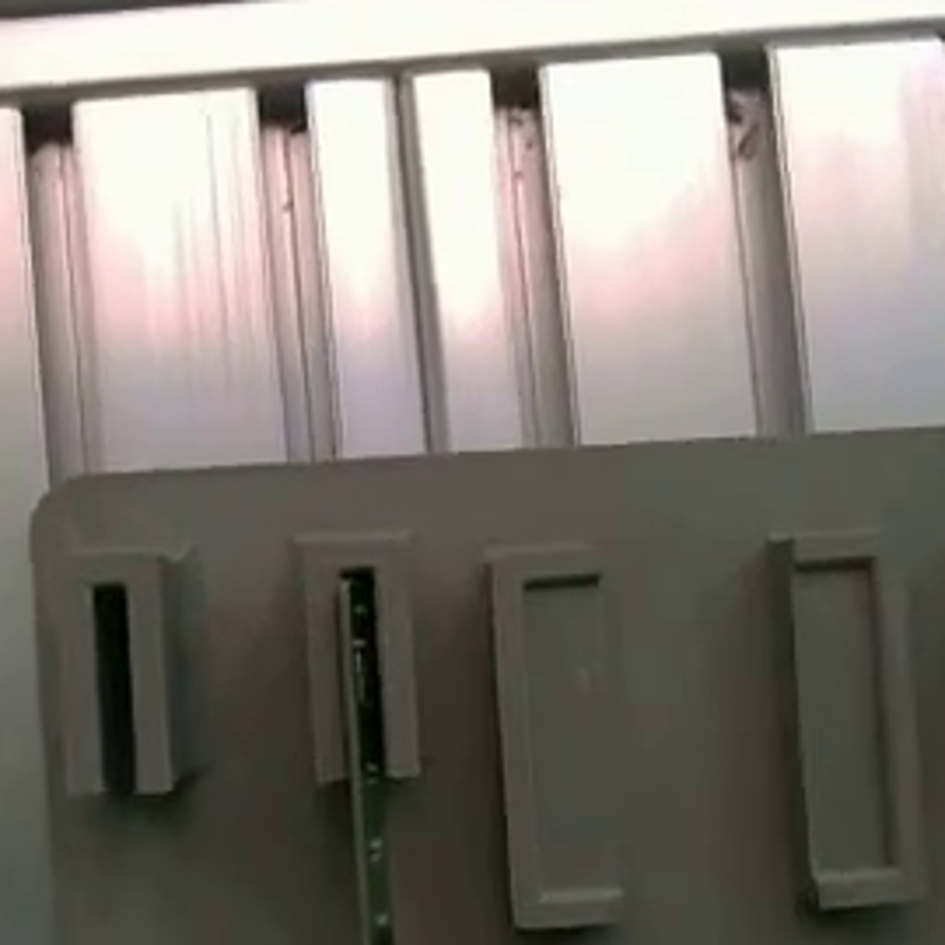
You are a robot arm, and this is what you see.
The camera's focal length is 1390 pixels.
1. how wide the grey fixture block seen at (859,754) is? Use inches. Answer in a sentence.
For the grey fixture block seen at (859,754), the width is 0.7 inches.
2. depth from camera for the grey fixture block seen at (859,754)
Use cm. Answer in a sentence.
From where the picture was taken, the grey fixture block seen at (859,754) is about 21.7 centimeters away.
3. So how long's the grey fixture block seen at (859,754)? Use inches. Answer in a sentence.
The physical length of the grey fixture block seen at (859,754) comes to roughly 2.2 inches.
